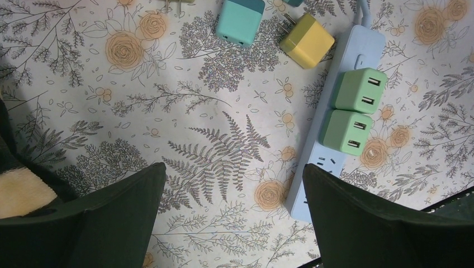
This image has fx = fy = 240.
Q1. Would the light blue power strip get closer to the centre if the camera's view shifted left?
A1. no

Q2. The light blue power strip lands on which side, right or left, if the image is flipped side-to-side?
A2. left

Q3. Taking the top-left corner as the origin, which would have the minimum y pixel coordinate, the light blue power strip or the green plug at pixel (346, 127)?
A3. the light blue power strip

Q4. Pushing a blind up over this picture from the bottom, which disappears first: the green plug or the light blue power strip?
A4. the green plug

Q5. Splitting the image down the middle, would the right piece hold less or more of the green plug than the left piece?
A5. more

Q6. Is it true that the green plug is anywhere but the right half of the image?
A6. no

